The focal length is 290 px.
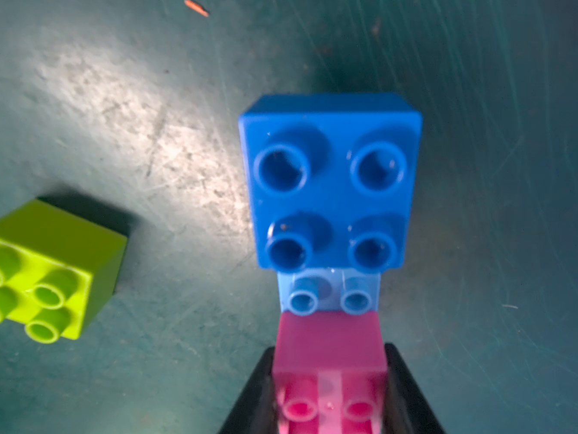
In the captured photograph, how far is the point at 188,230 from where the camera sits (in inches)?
4.29

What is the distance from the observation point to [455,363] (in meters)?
0.128

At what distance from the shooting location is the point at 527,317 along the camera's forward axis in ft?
0.370

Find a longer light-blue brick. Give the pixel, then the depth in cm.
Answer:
(329,292), 8.4 cm

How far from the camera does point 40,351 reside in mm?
146

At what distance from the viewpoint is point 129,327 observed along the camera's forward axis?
0.438 ft

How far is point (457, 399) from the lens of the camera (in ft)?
0.456

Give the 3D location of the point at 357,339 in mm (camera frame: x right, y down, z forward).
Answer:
(19, 32, 80)

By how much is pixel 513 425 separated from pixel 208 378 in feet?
0.531

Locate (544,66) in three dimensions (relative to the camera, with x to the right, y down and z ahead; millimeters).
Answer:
(72, -39, 73)

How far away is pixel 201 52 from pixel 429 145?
0.071 m

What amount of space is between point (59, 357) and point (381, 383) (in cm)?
14.8

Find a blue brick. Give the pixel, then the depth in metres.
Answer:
[331, 184], 0.060 metres

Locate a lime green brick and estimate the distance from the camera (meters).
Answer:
[43,268], 0.096 meters

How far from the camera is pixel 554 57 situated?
72 mm

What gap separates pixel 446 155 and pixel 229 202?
2.87 inches

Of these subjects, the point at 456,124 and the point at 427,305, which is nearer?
the point at 456,124

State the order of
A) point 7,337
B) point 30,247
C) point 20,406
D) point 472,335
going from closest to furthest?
point 30,247 → point 472,335 → point 7,337 → point 20,406

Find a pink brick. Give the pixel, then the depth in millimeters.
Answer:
[329, 344], 80 millimeters

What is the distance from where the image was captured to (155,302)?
0.412 feet

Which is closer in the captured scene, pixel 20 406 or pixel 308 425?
pixel 308 425
